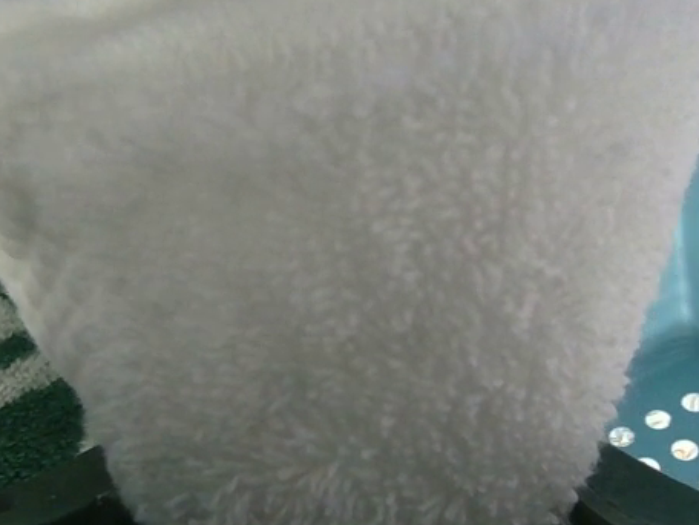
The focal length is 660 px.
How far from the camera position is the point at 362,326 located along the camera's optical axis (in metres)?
0.074

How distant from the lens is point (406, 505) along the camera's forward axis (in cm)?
7.2

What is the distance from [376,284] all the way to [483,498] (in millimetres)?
27

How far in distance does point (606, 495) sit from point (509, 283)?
28mm

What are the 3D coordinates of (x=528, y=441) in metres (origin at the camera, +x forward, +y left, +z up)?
(0.073, -0.020, -0.020)

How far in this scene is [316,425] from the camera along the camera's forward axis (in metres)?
0.073

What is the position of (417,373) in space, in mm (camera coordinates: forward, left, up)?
(73, -8, -13)

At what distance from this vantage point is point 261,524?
0.072 metres

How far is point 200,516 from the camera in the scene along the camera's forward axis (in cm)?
7.2

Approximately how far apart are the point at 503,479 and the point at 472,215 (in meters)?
0.030

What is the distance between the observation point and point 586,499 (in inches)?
2.93

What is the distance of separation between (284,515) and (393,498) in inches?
0.48

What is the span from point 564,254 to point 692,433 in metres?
0.185

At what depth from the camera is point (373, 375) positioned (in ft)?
0.241

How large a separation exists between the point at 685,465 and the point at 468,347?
182 millimetres

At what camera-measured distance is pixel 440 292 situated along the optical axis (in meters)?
0.074

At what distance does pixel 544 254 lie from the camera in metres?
0.075

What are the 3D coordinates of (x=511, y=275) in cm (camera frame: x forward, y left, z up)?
(7.5, -1.8, -0.2)
